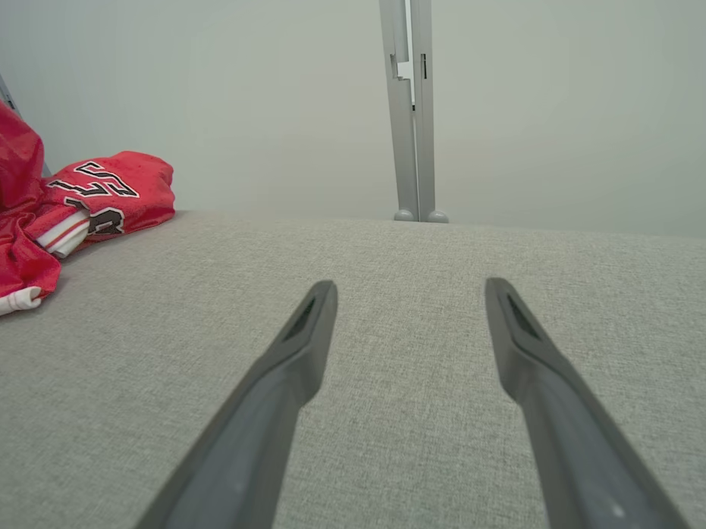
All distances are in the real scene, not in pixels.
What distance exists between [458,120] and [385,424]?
533 mm

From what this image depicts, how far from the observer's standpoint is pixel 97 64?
32.10 inches

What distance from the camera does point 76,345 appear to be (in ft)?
0.908

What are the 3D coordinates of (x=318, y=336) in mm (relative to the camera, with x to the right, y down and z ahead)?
(-8, 17, 92)

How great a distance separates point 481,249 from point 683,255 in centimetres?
15.9

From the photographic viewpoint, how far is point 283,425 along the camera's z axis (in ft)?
0.242

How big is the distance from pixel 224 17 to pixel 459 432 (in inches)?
29.38

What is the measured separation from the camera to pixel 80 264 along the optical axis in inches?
15.46

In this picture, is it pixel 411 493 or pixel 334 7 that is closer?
pixel 411 493

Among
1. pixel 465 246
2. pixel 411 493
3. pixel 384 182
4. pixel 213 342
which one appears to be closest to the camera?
pixel 411 493

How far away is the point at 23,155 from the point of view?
36.5 cm

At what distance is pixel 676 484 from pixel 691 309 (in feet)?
0.423

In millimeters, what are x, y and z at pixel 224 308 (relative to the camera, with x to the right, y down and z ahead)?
(-92, 32, 285)

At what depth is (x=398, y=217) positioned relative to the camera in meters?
0.720

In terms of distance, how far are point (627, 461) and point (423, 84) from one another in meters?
0.618

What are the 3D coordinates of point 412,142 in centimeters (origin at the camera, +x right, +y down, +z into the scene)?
(10.3, -21.0, 63.7)

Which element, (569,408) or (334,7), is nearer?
(569,408)

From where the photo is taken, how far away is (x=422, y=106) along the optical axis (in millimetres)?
599

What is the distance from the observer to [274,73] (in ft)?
2.209

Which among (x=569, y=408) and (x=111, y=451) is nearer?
(x=569, y=408)

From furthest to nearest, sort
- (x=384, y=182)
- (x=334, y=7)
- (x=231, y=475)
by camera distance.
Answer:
(x=384, y=182) > (x=334, y=7) > (x=231, y=475)

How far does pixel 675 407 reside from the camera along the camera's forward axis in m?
0.162

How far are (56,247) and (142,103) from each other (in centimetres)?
56.5
